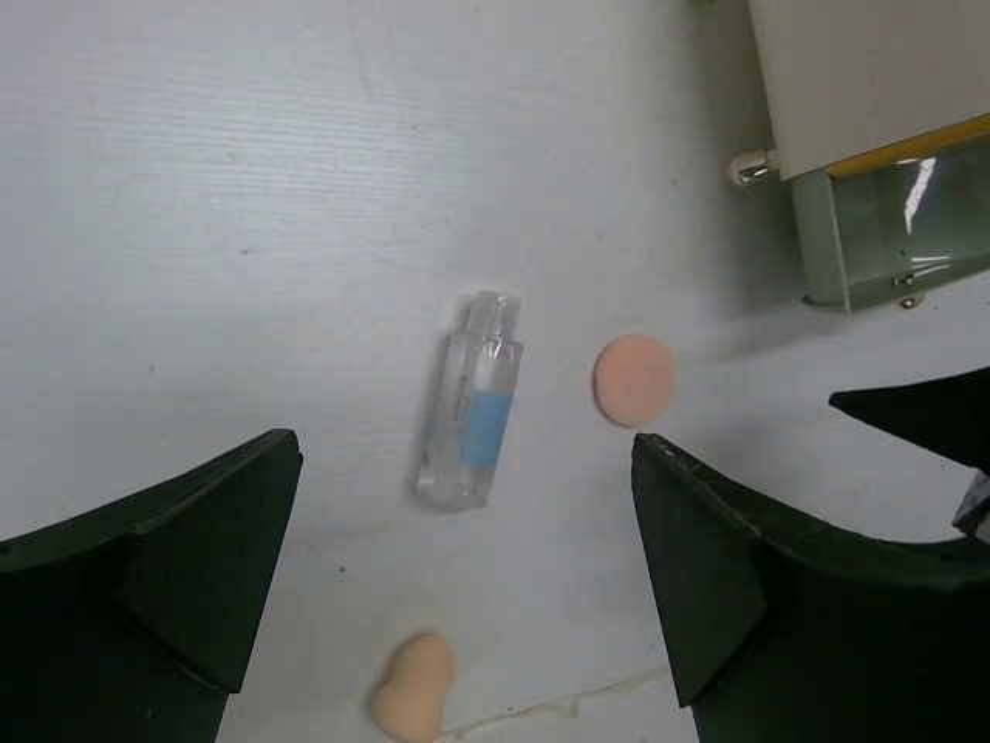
- Euclidean distance to the beige egg sponge located at (x=407, y=703) from fingertips: 24 cm
